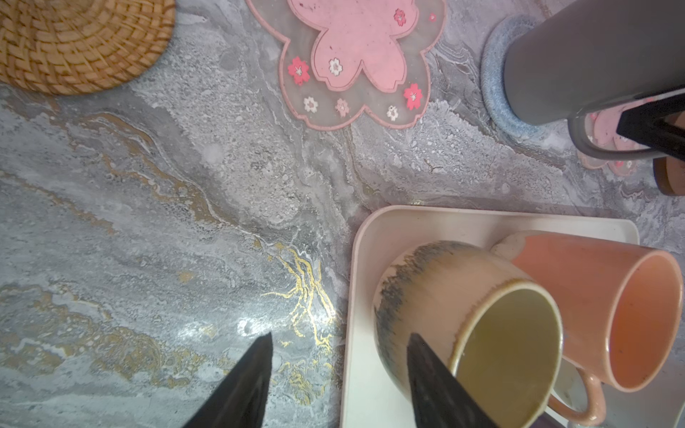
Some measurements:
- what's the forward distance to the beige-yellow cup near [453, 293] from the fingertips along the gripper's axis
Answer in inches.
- 1.2 inches
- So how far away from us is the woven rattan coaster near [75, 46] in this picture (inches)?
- 4.9 inches
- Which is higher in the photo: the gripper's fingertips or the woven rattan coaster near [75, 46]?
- the woven rattan coaster near [75, 46]
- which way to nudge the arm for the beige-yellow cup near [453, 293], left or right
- right
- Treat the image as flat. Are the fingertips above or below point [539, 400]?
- above
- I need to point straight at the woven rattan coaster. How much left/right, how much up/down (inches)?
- 5.3 inches to the left, then 4.0 inches up
